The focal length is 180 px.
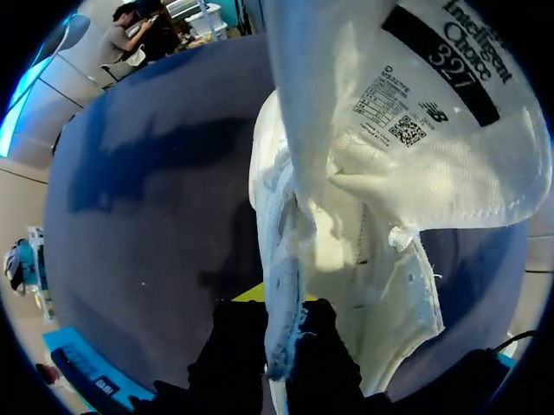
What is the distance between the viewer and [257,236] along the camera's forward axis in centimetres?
16.2

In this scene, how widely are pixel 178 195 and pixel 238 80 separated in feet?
0.527

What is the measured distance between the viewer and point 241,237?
16.4cm

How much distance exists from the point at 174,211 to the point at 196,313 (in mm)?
110

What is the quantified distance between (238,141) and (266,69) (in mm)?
117

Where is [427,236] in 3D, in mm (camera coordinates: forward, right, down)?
(148, 165, 27)

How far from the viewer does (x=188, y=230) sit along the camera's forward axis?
16.9cm

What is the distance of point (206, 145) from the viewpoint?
178mm

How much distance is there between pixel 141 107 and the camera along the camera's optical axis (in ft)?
0.656

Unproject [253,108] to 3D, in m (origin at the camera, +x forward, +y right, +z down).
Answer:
(0.179, -0.025, -0.115)

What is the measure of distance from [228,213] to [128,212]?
0.473 feet

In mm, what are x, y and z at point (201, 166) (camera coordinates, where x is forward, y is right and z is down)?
(176, -77, -47)

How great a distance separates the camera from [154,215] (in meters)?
0.174

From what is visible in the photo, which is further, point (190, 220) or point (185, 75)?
point (185, 75)

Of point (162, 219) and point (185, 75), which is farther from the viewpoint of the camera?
point (185, 75)

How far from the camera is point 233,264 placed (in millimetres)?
161

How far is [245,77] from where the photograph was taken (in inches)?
7.34

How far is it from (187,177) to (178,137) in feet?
0.186

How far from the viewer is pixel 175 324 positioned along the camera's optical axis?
0.157 meters

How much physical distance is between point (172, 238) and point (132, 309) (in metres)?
0.135

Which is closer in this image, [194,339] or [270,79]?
[194,339]
